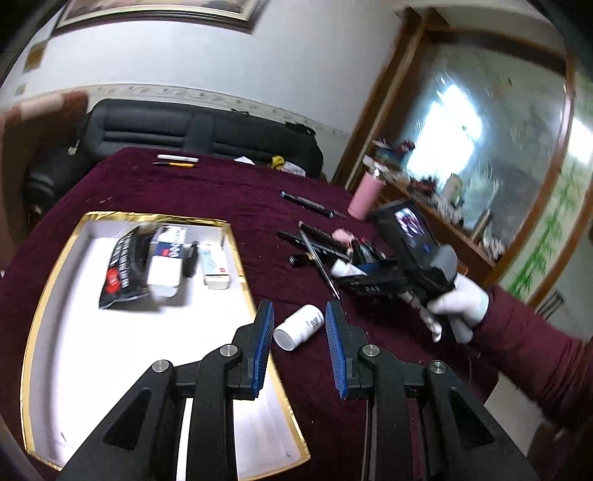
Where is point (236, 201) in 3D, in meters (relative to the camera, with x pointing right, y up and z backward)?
(-0.132, 0.107, -0.479)

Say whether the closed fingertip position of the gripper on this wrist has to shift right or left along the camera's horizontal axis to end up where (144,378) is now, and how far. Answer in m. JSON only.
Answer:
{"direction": "left", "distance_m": 0.051}

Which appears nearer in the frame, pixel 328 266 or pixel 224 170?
pixel 328 266

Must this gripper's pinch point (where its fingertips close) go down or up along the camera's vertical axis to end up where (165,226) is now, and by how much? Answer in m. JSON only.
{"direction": "up", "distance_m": 0.066}

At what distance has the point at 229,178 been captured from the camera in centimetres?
56.6

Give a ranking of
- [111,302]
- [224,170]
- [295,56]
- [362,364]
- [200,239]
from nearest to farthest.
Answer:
[362,364], [111,302], [200,239], [224,170], [295,56]

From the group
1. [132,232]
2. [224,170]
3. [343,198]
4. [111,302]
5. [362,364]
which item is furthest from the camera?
[343,198]

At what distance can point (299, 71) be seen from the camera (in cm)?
136.6

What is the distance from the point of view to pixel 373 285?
0.892 ft

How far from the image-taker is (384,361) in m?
0.07

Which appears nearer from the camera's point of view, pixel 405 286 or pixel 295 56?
pixel 405 286

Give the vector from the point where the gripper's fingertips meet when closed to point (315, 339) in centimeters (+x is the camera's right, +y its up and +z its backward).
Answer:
(2.2, -7.4, -12.8)

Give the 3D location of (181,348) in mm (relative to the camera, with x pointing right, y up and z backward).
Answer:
(-111, -94, -182)

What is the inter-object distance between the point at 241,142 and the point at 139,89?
36.66 inches

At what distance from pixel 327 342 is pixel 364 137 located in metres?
1.78

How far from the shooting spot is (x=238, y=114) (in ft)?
4.50

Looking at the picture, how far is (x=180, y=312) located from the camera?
213 millimetres

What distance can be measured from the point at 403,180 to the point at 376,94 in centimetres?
81.8

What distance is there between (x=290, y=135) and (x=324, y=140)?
1.406 feet

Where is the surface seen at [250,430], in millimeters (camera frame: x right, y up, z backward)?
(-39, -152, -143)

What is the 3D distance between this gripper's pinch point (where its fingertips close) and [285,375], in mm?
120

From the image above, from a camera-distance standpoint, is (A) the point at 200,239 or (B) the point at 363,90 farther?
(B) the point at 363,90

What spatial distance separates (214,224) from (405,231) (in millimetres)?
246

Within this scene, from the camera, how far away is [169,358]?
16.9 centimetres

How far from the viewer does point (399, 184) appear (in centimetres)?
126.6

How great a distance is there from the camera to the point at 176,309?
214 mm

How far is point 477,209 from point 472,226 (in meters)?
0.10
